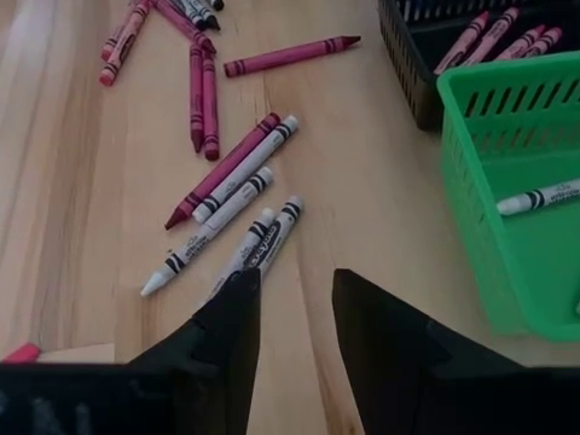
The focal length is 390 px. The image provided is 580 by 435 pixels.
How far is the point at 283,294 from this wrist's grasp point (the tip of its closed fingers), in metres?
0.079

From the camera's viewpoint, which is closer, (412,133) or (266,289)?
(266,289)

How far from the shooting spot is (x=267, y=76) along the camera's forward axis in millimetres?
257

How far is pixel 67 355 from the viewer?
0.179 m

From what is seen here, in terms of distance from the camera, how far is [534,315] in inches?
4.92

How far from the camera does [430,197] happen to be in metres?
0.206

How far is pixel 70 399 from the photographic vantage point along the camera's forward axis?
34 millimetres

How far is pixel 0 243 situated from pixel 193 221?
11.3 centimetres

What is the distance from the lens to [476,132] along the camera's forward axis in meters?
0.197

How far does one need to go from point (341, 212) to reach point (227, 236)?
60mm

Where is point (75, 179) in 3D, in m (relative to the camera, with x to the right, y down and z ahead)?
(-0.130, -0.023, 0.228)

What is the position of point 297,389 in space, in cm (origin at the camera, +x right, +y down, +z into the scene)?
(0.3, 7.3, 16.6)

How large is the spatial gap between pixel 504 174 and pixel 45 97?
29.6 cm

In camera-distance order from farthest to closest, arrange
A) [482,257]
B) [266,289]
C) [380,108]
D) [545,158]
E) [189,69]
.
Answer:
1. [189,69]
2. [380,108]
3. [545,158]
4. [266,289]
5. [482,257]

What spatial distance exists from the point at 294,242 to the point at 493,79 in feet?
0.375

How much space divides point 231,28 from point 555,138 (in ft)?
0.710

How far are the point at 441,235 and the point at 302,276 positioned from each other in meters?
0.071

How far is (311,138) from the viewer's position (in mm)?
230

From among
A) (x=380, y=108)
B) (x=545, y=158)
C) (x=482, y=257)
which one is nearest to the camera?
(x=482, y=257)

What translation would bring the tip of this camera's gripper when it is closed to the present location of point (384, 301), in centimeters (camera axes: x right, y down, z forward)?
(1.7, -0.2, -2.5)

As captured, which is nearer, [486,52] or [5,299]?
[5,299]

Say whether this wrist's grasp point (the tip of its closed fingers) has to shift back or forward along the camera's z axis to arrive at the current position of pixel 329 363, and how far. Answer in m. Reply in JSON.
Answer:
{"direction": "forward", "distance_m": 0.061}

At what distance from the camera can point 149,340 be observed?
0.180m

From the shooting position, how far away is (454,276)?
18.6 cm

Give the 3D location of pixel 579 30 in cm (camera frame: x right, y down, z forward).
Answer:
(17.5, -11.4, 24.9)

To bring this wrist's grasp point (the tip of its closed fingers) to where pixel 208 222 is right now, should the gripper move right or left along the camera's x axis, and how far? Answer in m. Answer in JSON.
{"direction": "left", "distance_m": 0.046}

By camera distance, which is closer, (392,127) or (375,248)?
(375,248)
